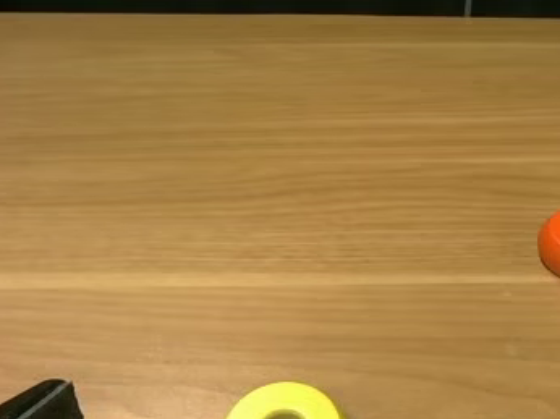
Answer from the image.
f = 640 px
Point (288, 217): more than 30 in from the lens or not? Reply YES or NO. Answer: NO
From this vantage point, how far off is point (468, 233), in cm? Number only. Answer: 33.6
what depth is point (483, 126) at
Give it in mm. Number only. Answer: 420
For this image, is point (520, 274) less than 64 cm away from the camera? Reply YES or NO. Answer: YES
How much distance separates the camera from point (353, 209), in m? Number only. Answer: 0.360
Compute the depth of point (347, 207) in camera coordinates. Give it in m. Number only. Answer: 0.362
